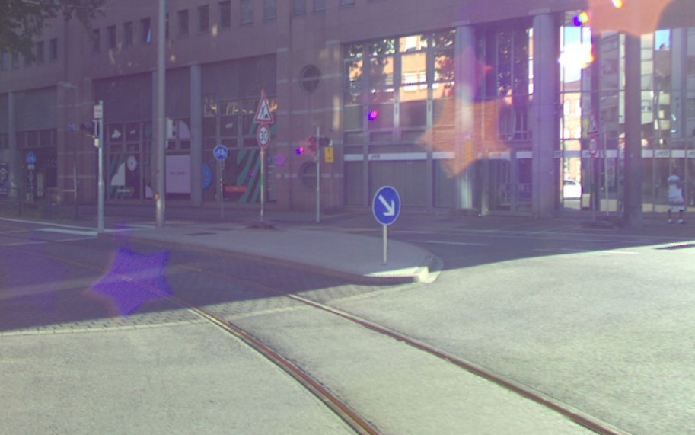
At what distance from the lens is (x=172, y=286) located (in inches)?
385

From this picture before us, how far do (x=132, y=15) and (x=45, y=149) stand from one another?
1384 cm

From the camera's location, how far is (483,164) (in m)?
29.5

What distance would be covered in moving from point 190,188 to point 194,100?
4.17 m

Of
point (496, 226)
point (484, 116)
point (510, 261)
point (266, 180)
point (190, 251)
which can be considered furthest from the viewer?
point (266, 180)

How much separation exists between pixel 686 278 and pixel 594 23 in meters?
18.1

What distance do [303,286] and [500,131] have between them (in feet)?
67.3

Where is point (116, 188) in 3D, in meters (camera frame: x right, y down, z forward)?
(-12.56, -1.47, 39.97)

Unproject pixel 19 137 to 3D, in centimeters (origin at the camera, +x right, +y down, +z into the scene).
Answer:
(-2053, -484, 4500)

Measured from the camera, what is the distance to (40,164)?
46937mm

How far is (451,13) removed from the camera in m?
28.4

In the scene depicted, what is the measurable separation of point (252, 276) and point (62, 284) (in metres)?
2.79

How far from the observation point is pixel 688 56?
27.9 m

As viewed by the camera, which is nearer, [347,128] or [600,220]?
[600,220]

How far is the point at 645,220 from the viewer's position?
24308 mm

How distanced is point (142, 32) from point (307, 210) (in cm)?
1500

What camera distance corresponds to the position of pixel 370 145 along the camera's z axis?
102 feet

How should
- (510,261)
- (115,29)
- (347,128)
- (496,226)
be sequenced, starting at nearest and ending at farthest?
(510,261)
(496,226)
(347,128)
(115,29)

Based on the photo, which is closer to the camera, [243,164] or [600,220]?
[600,220]

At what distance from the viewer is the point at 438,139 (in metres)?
29.8

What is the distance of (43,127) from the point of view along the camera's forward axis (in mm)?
43540

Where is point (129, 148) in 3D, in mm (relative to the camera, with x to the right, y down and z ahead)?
(-11633, -3525, 39276)

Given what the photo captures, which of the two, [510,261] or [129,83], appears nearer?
[510,261]
